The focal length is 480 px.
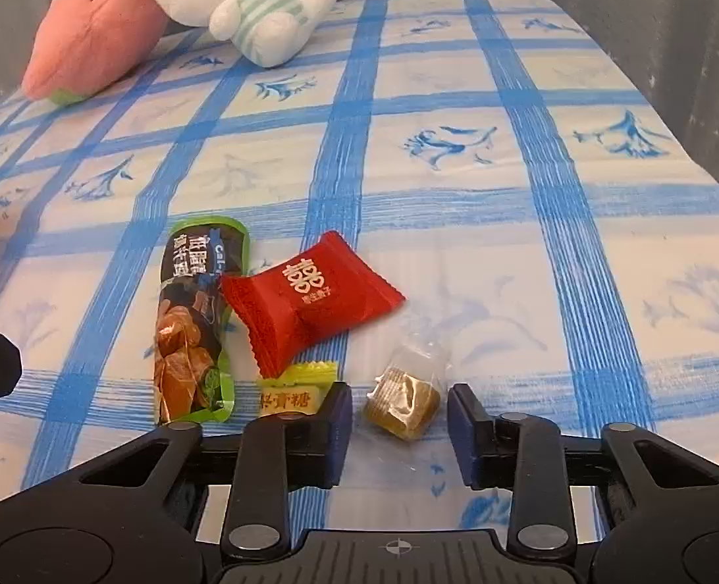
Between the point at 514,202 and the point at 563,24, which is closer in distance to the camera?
the point at 514,202

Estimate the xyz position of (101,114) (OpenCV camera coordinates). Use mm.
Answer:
(-260, -172, 419)

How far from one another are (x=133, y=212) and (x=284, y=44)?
0.19m

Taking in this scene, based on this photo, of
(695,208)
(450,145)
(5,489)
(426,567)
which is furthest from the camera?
(450,145)

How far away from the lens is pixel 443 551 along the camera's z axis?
0.181 feet

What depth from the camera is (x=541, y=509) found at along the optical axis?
0.204ft

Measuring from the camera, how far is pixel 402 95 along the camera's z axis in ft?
1.09

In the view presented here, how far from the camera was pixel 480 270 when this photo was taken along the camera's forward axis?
0.708ft

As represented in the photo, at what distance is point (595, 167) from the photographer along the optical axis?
249mm

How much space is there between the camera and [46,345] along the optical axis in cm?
22.6

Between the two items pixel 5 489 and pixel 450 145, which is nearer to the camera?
pixel 5 489

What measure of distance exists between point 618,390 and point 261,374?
5.36 inches

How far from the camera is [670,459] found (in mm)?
71

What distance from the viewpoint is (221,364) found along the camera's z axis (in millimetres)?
191

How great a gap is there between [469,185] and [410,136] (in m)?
0.06

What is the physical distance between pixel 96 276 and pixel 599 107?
336 mm

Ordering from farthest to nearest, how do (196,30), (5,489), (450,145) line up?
(196,30) > (450,145) > (5,489)

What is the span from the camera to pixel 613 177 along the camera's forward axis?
0.24 m

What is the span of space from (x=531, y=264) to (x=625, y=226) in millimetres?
58

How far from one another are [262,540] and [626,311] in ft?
0.60

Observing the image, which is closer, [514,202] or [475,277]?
[475,277]

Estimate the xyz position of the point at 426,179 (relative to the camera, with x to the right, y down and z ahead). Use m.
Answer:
(0.036, -0.061, 0.263)

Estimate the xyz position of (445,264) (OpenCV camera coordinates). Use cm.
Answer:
(3.9, -1.3, 22.1)
